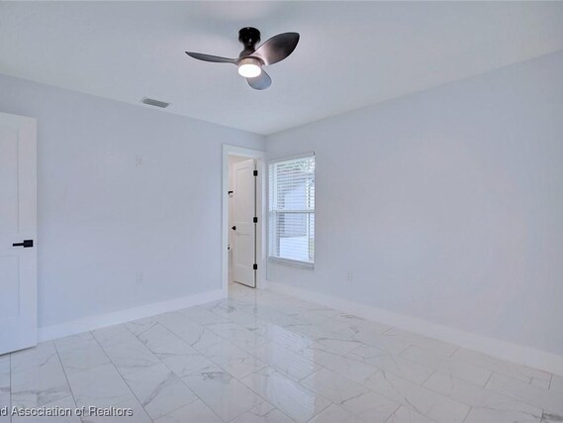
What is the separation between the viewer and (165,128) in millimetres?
3662

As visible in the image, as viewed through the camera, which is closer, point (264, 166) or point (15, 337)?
point (15, 337)

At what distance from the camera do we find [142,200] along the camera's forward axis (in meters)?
3.46

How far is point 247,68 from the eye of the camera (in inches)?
80.4

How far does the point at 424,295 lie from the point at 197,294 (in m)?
2.75

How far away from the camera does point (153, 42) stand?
2.15m

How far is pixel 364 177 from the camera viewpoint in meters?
3.61

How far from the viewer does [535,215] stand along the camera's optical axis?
2507mm

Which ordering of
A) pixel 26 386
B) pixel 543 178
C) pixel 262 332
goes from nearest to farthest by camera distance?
pixel 26 386 < pixel 543 178 < pixel 262 332

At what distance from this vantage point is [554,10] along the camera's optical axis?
1939 mm

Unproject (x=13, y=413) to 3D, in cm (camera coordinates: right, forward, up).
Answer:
(-167, 178, -126)

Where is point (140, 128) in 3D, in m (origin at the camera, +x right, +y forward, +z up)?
(-1.67, 3.43, 0.98)

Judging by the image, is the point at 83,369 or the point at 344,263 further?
the point at 344,263

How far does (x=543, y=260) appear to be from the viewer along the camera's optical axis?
8.12 feet

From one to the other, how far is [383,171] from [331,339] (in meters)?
1.90

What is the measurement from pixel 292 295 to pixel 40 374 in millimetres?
2962

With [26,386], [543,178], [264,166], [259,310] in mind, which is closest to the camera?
[26,386]

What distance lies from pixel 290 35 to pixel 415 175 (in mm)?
2095

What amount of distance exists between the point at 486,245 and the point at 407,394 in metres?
1.52

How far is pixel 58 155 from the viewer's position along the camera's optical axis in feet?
9.43

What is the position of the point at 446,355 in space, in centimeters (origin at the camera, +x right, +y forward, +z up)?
(145, 269, -126)

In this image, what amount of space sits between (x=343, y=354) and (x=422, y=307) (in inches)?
41.8

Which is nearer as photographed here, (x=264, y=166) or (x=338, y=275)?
(x=338, y=275)
